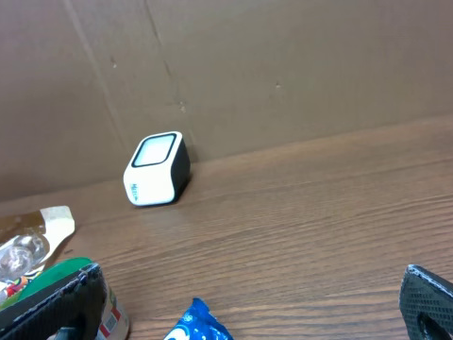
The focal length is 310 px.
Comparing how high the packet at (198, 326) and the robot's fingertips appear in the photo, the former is lower.
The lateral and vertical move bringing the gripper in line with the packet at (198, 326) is 4.4 cm to the left and 15.3 cm down.
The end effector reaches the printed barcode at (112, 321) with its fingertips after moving 13.1 cm to the left, 17.7 cm down and 12.7 cm forward.
